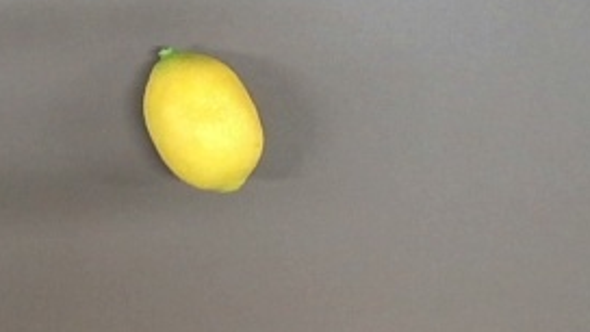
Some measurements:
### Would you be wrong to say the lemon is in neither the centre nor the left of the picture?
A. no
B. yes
B. yes

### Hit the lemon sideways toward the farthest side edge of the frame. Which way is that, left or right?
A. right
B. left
A. right

